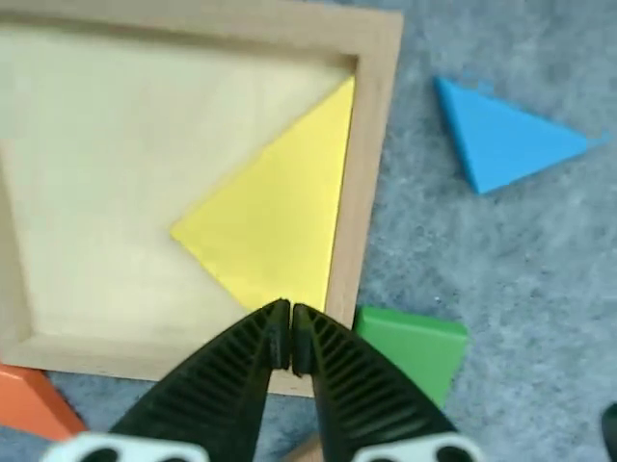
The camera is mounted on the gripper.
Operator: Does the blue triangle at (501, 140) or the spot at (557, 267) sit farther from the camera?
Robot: spot at (557, 267)
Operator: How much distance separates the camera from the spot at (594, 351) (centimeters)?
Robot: 15.3
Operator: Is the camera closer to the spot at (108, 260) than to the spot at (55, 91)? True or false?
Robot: False.
